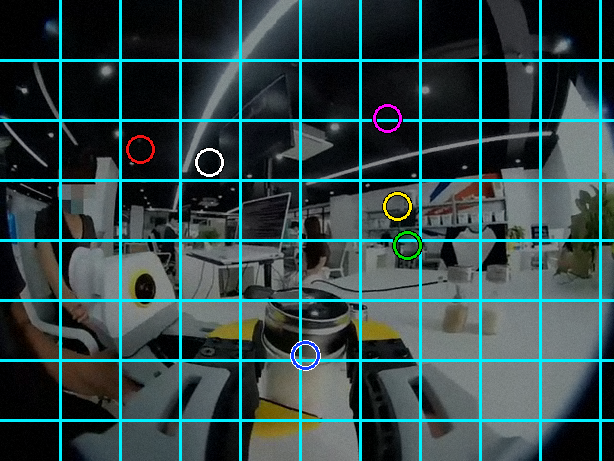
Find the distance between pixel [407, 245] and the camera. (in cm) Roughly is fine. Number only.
440
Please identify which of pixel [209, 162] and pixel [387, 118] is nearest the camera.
pixel [387, 118]
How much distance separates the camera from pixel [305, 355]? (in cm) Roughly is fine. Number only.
8
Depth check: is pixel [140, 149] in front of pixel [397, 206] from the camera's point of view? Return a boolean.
True
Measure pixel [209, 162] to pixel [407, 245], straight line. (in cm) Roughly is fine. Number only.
518
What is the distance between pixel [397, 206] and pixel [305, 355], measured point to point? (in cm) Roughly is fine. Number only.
570
